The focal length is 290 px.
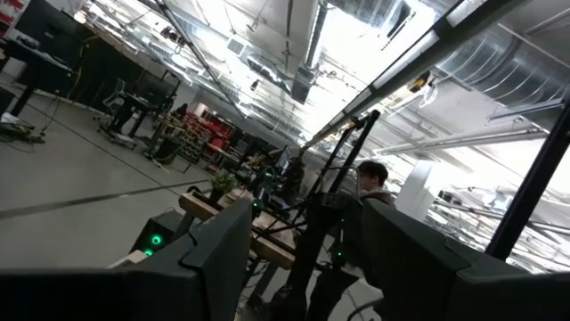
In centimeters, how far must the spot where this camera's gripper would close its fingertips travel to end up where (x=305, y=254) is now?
66.0

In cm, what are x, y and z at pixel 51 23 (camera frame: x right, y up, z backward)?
(-300.6, 177.7, -364.5)

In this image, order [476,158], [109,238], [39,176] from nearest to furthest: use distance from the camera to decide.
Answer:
[109,238] → [39,176] → [476,158]

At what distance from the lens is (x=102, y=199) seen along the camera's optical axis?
3.281 metres

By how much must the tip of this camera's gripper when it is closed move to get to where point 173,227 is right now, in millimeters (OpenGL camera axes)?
(-836, -451, -1983)

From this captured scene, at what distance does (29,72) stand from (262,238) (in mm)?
4026

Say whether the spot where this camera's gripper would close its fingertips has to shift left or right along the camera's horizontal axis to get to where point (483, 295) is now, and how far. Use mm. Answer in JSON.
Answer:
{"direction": "right", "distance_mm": 24}

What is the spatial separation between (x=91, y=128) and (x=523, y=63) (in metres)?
6.471

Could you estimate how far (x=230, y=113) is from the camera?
5.888 metres

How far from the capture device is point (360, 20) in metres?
2.277

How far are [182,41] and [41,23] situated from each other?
2.263 meters

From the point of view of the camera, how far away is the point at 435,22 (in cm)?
153.1

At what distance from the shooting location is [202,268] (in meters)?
0.058

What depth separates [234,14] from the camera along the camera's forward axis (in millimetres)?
4370

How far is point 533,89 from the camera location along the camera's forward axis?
6.264ft

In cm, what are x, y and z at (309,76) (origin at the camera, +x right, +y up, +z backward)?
(35.0, 134.5, -447.4)

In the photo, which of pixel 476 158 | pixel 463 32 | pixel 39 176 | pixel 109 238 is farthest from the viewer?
pixel 476 158

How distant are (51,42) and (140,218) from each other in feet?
8.593

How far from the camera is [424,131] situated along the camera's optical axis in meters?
3.944

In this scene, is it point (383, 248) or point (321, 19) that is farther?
point (321, 19)

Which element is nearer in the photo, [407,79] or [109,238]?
[407,79]

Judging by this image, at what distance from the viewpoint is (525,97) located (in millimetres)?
1990

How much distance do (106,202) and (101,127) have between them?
3150 mm

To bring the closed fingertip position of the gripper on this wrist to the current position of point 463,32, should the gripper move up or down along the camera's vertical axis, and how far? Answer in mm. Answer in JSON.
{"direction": "up", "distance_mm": 646}

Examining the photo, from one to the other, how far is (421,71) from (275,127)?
3.996m

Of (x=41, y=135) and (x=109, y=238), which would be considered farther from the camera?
(x=41, y=135)

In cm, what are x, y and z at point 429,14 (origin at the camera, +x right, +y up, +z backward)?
(94.5, 98.1, -189.2)
